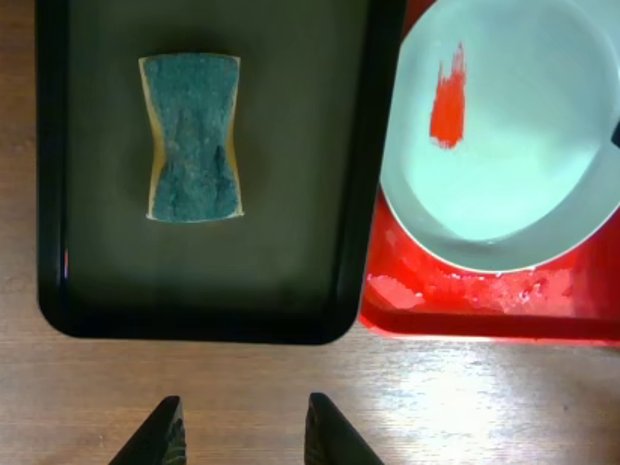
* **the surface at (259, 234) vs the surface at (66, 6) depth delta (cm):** 5.7
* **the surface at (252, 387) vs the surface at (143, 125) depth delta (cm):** 5.7
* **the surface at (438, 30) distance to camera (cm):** 30.8
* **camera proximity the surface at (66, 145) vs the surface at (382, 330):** surface at (66, 145)
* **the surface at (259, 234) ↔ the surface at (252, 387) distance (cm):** 11.1
